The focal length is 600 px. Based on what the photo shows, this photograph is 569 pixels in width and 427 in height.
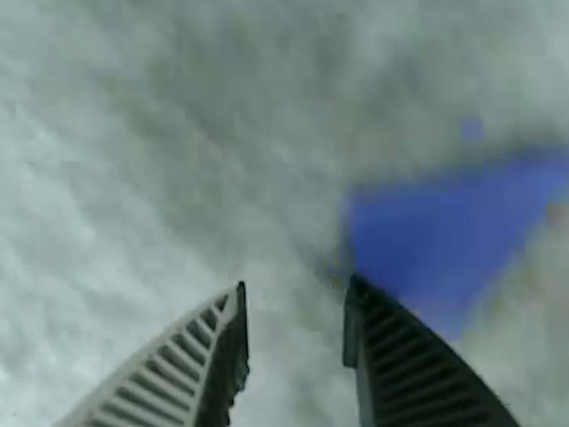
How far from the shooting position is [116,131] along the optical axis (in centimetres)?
11.4

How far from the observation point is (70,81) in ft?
0.36

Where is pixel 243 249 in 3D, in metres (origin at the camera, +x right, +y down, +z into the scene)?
(-0.008, 0.007, 0.122)

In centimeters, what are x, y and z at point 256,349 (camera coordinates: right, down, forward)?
(-0.6, 3.0, 13.2)

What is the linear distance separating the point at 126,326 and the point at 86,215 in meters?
0.03

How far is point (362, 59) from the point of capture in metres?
0.11

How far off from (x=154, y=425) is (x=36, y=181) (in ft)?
0.18

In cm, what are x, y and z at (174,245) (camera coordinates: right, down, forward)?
(-2.2, 0.7, 12.3)

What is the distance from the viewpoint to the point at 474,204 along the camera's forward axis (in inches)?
4.66

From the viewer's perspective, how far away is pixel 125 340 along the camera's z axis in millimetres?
133

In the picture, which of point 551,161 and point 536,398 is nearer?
point 551,161

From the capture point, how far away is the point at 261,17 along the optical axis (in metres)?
0.11

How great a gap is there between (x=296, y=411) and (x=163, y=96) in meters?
0.08

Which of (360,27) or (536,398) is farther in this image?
(536,398)

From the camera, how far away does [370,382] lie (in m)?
0.10

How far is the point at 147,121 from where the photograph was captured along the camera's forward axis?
0.11 meters

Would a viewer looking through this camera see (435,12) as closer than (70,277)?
Yes

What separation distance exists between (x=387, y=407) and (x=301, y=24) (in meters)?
0.07

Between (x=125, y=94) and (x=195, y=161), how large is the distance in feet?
0.06

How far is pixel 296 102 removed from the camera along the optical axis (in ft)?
0.36

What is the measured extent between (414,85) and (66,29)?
6.2cm
